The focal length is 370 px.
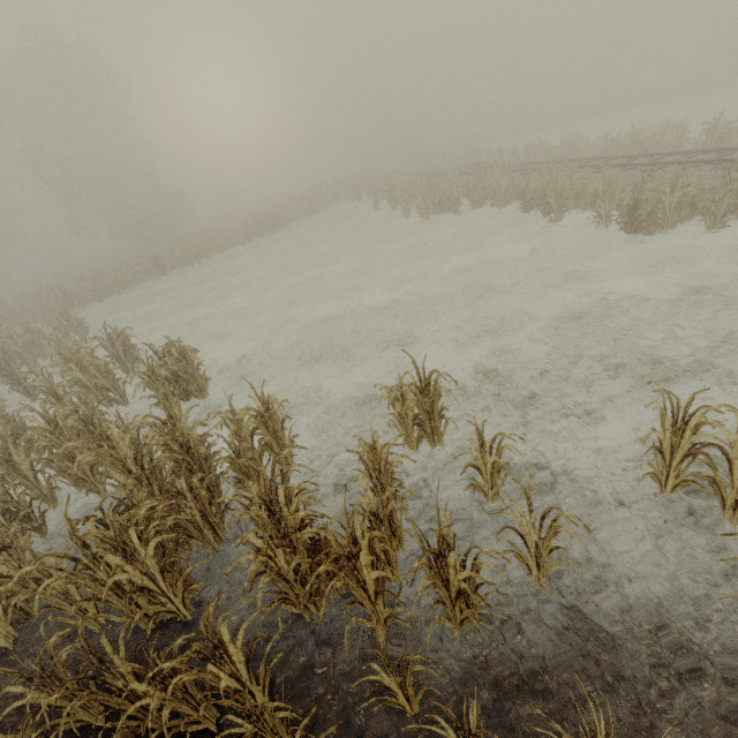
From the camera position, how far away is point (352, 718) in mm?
3418

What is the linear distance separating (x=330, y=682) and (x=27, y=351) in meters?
18.4

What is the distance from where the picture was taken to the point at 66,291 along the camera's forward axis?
2508 cm

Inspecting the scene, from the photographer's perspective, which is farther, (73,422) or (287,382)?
(287,382)

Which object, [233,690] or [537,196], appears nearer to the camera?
[233,690]

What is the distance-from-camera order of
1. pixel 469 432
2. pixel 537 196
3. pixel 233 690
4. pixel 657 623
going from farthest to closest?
pixel 537 196
pixel 469 432
pixel 657 623
pixel 233 690

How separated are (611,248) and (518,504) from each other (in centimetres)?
1148

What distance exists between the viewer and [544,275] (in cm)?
1121

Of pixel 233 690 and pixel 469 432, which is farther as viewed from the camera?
pixel 469 432

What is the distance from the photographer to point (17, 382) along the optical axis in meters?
12.1

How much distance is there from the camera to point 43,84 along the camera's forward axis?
3105cm

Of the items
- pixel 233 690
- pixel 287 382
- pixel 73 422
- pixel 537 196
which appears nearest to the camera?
pixel 233 690

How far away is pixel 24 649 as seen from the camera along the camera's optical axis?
4.85m

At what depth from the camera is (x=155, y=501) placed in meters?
4.64

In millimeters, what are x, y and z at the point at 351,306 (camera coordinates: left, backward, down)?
(633, -13078, -2227)

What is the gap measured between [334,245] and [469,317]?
1436 cm

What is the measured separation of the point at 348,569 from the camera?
3602mm

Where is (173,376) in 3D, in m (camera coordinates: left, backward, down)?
(4.80, -9.05, 0.18)

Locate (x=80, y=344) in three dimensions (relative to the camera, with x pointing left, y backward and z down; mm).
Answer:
(9131, -11664, -784)

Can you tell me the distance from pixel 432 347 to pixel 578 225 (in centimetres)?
978
